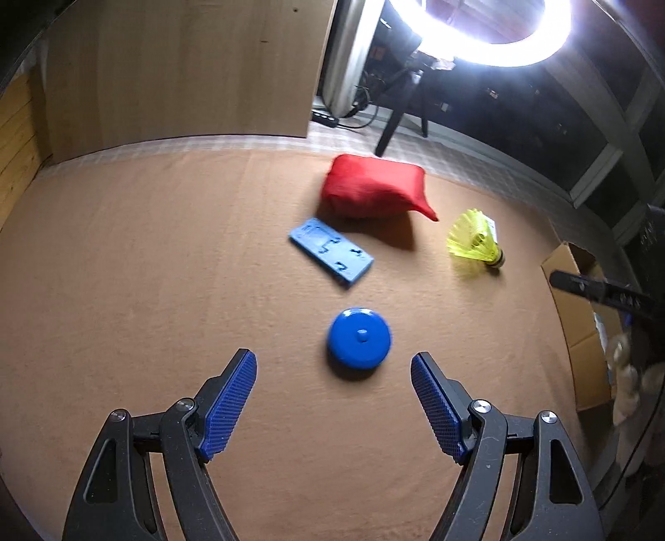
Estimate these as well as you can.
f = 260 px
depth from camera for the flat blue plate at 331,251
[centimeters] Its depth is about 23.1cm.
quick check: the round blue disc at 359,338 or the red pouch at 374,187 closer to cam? the round blue disc
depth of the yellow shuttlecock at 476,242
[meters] That's 0.262m.
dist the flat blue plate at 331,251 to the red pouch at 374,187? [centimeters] About 7.7cm apart.
